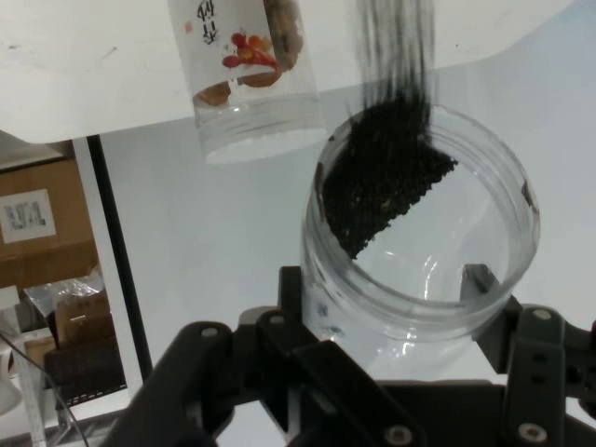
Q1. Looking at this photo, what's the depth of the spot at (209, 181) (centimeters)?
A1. 100.0

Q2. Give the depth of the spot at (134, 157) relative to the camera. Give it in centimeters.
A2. 100.2

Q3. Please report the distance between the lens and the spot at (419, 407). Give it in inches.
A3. 4.3

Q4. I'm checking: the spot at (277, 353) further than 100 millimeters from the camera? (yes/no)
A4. Yes

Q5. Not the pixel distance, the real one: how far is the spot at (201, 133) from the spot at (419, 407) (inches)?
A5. 7.7

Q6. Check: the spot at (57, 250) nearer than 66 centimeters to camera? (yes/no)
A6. No

